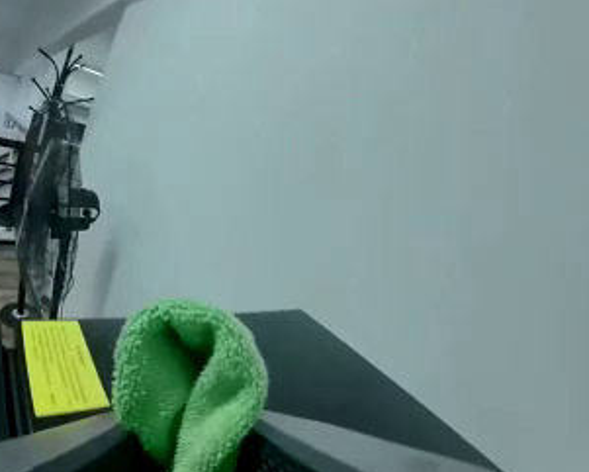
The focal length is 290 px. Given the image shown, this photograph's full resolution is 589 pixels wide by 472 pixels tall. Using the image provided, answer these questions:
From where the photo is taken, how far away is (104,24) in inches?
66.11

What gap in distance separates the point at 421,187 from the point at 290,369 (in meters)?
0.45

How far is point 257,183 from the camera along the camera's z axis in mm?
773

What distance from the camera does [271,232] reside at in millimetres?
738

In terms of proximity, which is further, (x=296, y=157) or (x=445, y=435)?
(x=296, y=157)

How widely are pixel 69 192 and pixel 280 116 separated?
2.505ft

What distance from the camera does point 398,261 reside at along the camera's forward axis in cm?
59.0

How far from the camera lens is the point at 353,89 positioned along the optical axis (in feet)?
2.19

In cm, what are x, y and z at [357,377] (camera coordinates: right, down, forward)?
(7.5, 15.1, 31.5)

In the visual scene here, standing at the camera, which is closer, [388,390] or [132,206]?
[388,390]

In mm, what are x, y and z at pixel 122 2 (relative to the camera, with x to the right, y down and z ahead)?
(-909, -1479, 1371)

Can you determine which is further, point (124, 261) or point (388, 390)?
point (124, 261)

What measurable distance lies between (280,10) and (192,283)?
0.86 meters

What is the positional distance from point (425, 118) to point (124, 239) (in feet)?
3.62

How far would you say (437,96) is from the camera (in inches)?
22.82

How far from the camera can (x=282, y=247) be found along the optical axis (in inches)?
28.22

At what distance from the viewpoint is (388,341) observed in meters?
0.57
